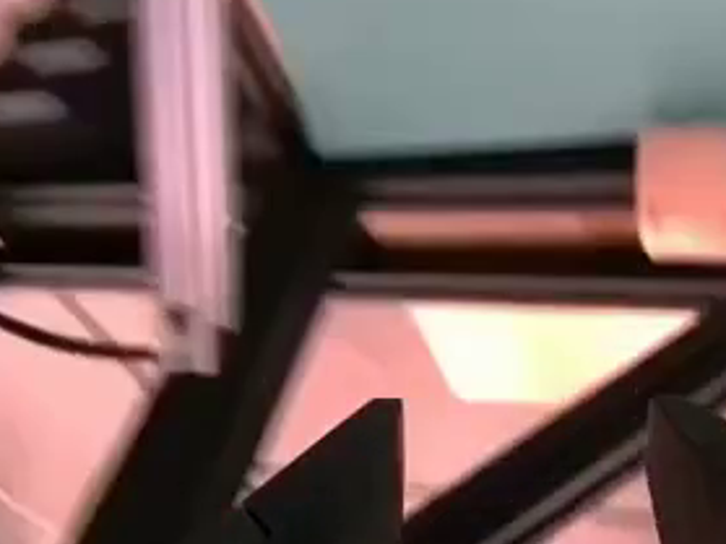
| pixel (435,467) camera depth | 52 centimeters |
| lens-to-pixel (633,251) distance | 30 centimeters |
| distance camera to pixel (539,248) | 32 centimeters |
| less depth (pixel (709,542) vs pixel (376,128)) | Pixel (709,542) |
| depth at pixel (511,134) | 30 centimeters |
